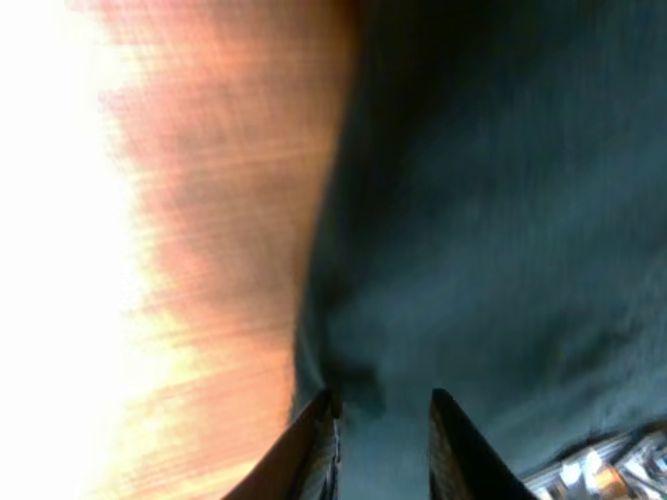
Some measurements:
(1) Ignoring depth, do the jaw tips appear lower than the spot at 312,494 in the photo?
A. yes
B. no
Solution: B.
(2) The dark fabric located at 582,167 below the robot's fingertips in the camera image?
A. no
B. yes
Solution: A.
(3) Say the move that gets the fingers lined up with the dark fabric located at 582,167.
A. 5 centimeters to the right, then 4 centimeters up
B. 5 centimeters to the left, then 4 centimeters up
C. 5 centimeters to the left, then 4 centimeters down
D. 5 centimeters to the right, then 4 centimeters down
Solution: A.
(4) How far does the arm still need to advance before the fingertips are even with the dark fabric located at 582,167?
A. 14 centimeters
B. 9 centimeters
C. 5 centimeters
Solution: C.
